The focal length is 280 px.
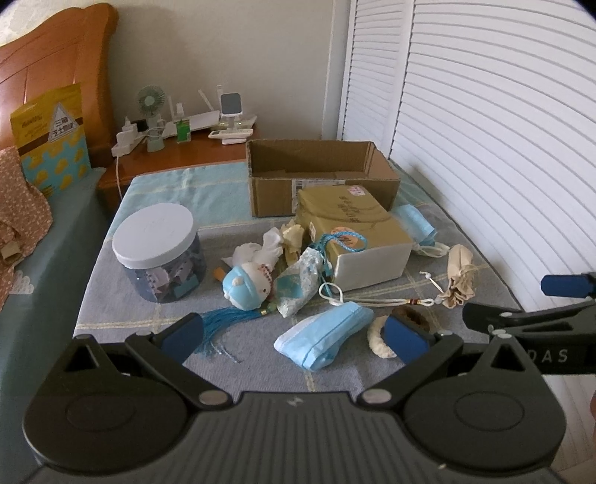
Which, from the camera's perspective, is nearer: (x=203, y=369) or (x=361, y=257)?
(x=203, y=369)

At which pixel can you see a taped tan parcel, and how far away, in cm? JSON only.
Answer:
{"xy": [357, 231], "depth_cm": 29.1}

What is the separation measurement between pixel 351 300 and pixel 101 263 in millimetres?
337

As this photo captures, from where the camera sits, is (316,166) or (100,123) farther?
(100,123)

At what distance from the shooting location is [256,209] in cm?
39.3

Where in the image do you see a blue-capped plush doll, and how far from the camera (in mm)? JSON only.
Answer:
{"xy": [245, 285], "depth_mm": 260}

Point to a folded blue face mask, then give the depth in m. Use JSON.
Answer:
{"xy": [323, 335], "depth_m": 0.228}

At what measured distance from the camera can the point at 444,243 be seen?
14.57 inches

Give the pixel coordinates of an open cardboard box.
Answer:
(320, 174)

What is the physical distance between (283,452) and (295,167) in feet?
1.60

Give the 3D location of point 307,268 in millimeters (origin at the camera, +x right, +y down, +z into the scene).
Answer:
(14, 18, 292)

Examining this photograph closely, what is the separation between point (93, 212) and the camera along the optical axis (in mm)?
611

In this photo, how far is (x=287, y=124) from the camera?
1.02m

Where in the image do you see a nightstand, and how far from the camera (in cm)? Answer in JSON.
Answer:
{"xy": [178, 148], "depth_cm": 74.9}

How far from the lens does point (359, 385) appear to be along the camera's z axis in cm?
22.6

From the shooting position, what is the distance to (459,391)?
0.06 metres

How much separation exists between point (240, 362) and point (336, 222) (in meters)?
0.18

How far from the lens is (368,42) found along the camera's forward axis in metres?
0.67

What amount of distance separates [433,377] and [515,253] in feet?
1.22

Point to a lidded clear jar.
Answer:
(160, 253)

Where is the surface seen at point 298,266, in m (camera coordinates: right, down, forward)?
(0.005, 0.016, 0.299)

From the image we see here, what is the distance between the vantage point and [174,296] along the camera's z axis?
28.8 cm
